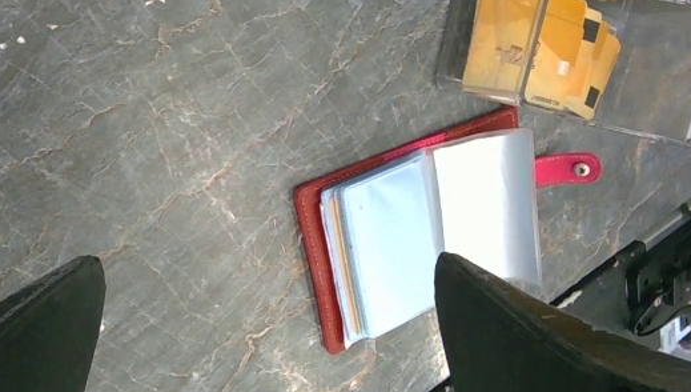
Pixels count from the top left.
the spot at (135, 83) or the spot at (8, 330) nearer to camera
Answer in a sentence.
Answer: Comparing the spot at (135, 83) with the spot at (8, 330), the nearer to the camera is the spot at (8, 330).
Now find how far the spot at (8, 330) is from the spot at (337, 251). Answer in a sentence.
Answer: Between the spot at (337, 251) and the spot at (8, 330), the distance is 9.0 in.
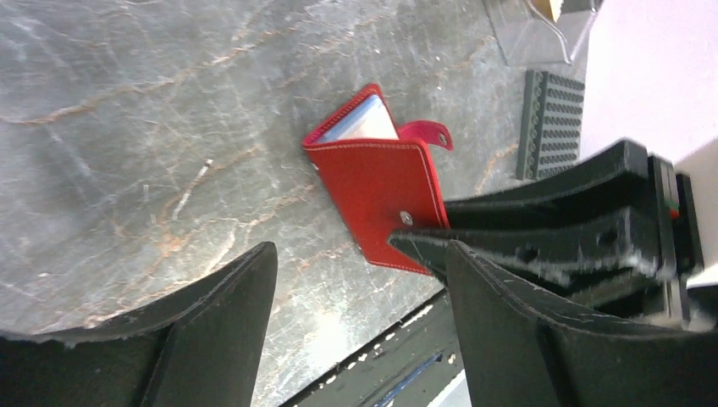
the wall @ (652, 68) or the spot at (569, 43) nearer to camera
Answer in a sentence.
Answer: Comparing the wall @ (652, 68) with the spot at (569, 43), the nearer to the camera is the spot at (569, 43).
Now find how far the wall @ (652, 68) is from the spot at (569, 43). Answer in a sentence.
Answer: Between the spot at (569, 43) and the wall @ (652, 68), the distance is 12.4 in.
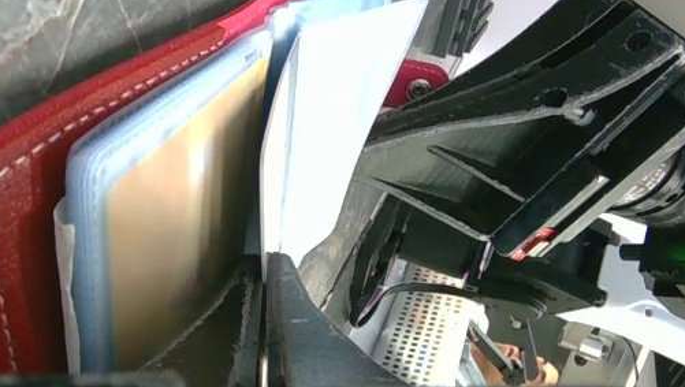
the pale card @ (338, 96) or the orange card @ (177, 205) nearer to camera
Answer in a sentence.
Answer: Comparing the pale card @ (338, 96) with the orange card @ (177, 205), the nearer to the camera is the orange card.
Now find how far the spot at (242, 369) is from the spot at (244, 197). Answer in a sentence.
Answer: Between the spot at (244, 197) and the spot at (242, 369), the distance is 2.2 in.
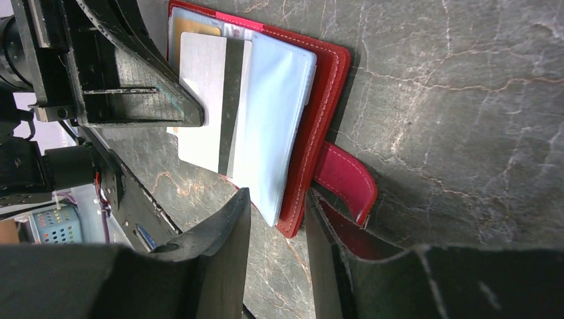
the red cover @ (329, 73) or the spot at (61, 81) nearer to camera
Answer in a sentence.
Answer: Comparing the red cover @ (329, 73) with the spot at (61, 81), the nearer to the camera is the red cover @ (329, 73).
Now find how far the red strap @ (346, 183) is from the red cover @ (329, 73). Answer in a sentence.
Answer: Between the red cover @ (329, 73) and the red strap @ (346, 183), the distance is 1.9 in.
